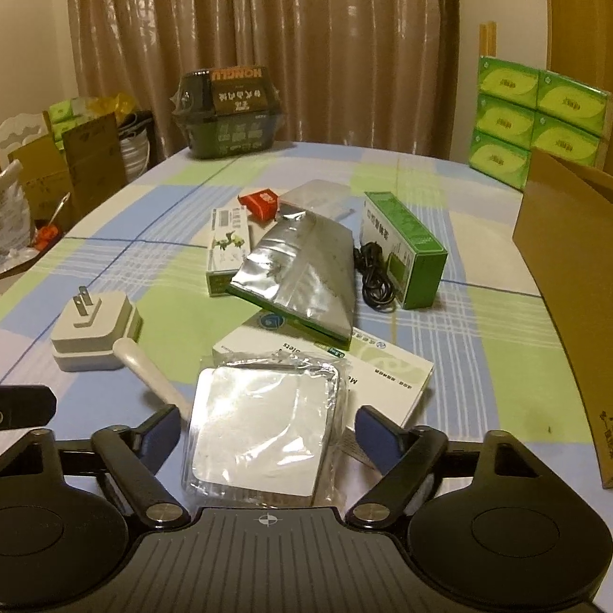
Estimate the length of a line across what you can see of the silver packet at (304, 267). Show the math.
Physical span ≈ 7.3 cm
Edge pixels: (256, 245), (354, 290)
Apparent span = √((354 - 256)² + (290 - 245)²) = 108 px
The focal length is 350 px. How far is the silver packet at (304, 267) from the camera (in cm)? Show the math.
Depth = focal length × physical span / apparent span = 350 × 7.3 / 108 = 23.7 cm
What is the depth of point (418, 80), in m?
1.034
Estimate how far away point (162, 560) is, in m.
0.045
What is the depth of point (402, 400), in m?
0.174
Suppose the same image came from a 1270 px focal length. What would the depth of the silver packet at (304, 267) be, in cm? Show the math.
Depth = focal length × physical span / apparent span = 1270 × 7.3 / 108 = 85.8 cm
